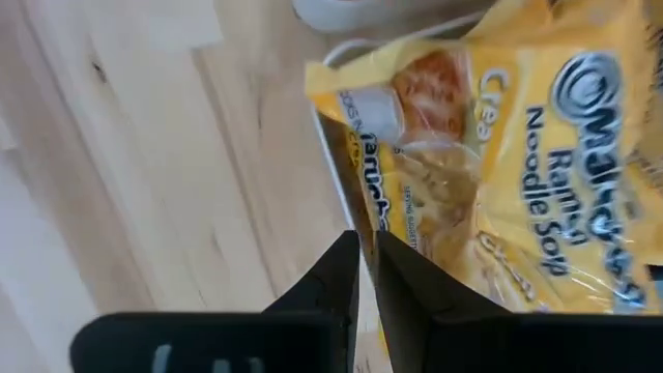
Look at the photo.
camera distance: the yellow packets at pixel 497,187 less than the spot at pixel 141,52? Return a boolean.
true

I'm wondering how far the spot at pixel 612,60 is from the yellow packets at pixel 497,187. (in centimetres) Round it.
About 7 centimetres apart.

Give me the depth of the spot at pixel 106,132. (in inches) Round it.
It's about 8 inches away.

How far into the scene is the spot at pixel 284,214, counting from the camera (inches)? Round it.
9 inches.

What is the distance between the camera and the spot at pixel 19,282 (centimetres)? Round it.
21 centimetres.

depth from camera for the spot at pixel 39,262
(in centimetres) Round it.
21 centimetres, roughly.

